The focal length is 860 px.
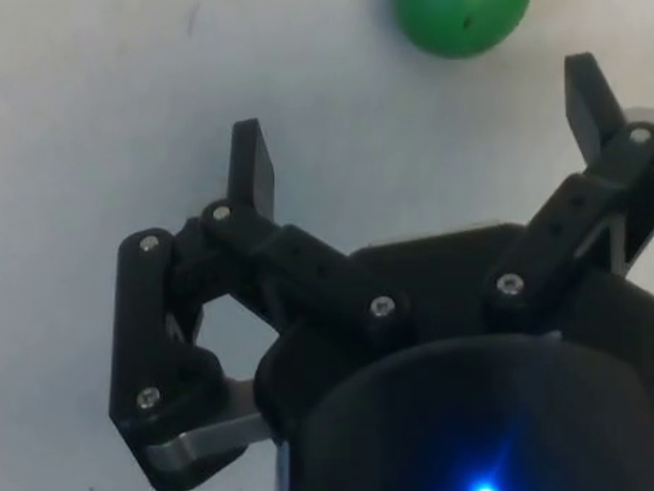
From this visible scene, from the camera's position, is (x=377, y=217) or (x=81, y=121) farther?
(x=377, y=217)

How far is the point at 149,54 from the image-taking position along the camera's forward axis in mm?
315

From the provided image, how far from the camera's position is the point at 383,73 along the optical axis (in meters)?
0.32

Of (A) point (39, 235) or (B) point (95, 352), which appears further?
(B) point (95, 352)

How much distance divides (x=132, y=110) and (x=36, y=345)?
14.9 cm

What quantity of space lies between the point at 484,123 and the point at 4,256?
0.21m

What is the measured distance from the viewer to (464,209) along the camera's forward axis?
356 millimetres

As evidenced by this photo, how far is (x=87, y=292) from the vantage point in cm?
39.4

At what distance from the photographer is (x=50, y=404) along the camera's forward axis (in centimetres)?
44.7

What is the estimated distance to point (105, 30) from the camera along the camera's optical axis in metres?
0.31

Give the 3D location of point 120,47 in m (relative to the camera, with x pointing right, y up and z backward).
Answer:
(-0.075, 0.072, -0.313)

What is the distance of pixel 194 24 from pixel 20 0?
0.201 feet

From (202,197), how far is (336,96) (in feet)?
0.24

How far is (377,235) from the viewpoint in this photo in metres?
0.37

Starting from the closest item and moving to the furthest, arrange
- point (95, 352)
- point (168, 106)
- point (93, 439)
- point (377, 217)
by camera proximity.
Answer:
point (168, 106) < point (377, 217) < point (95, 352) < point (93, 439)

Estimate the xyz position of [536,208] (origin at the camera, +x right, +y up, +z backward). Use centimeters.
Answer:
(8.5, 1.5, -35.4)

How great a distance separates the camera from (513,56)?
0.31m

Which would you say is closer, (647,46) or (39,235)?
(647,46)

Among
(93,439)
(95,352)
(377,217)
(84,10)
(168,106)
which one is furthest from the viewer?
(93,439)

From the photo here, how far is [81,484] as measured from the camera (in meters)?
0.49

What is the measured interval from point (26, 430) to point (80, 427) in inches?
1.17

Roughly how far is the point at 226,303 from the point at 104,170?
8.7 cm

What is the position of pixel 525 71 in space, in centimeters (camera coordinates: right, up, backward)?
(7.2, 6.3, -31.4)
